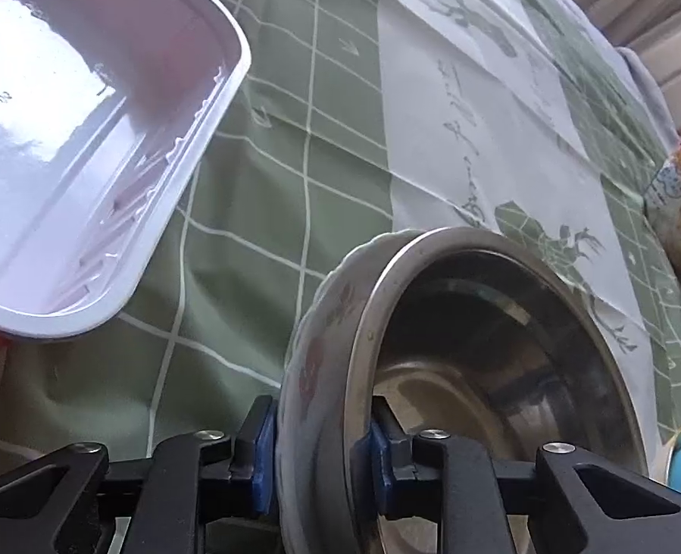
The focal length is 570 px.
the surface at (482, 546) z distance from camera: 68 millimeters
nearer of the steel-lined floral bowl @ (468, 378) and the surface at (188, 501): the surface at (188, 501)
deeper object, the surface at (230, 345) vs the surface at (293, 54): the surface at (293, 54)
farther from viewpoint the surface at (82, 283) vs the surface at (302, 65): the surface at (302, 65)
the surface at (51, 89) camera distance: 168 millimeters
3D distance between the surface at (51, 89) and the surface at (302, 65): 144 millimeters
